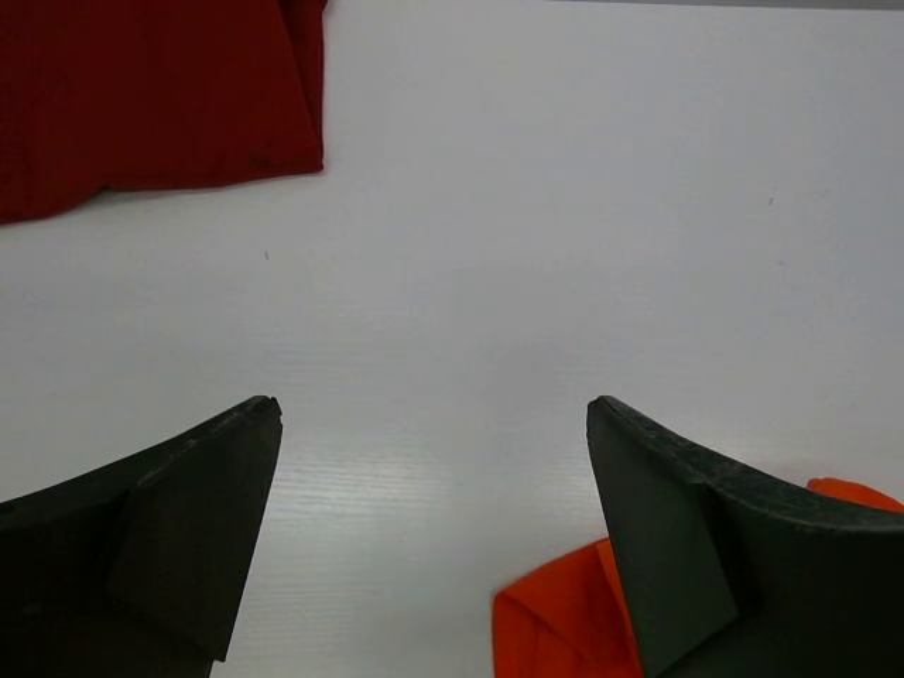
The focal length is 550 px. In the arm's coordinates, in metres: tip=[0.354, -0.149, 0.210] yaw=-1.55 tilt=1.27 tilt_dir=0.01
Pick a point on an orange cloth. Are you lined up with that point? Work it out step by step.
Orange cloth: pixel (560, 620)
Where the gripper would land, going straight down: (431, 495)
Gap right in the picture ≈ 0.072 m
Gap up in the picture ≈ -0.069 m
Picture right, in the arm's axes = (cos(yaw), sin(yaw)) = (cos(-1.55), sin(-1.55)) = (0.021, -1.000)
Picture up, in the arm's axes = (-sin(yaw), cos(yaw)) = (1.000, 0.021)
Move = gap right × picture right + gap up × picture up = 0.072 × (0.021, -1.000) + (-0.069) × (1.000, 0.021) = (-0.067, -0.073) m
Target = tip + move = (0.354, -0.149) + (-0.067, -0.073) = (0.287, -0.222) m
Length of the move = √((-0.067)² + (-0.073)²) = 0.099 m
Lined up (within 0.02 m)? 0.099 ≥ 0.02, so no
